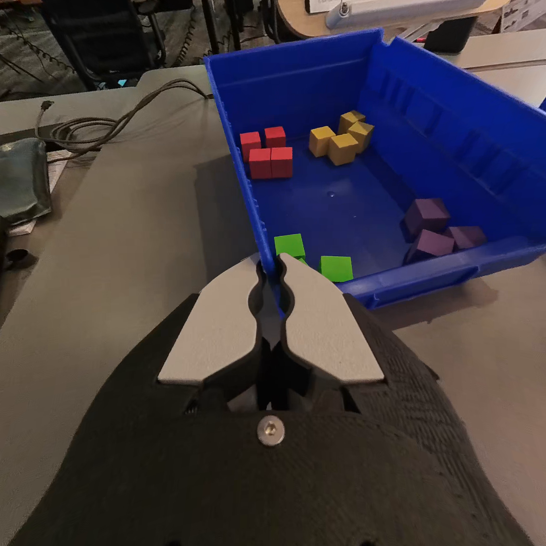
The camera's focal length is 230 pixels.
<question>Which of the two, the spot at (196, 288) or the spot at (228, 397), is further from the camera?</question>
<answer>spot at (196, 288)</answer>
<question>Find the difference in distance from the camera, the spot at (439, 146) versus the spot at (401, 287). [cm] Number only.</question>
<answer>7.8</answer>
<question>Guess how far the spot at (464, 398) is from the lens. [cm] Number only.</question>
<answer>16.0</answer>
<question>depth of the spot at (539, 385)
[cm] Number only.</question>
<answer>16.1</answer>
<question>Could you estimate how far the spot at (428, 244) is from the camera, in cm? Number only.</question>
<answer>19.8</answer>
<question>How much is the distance from the spot at (439, 146) to the spot at (228, 397), in cm? Number only.</question>
<answer>28.7</answer>
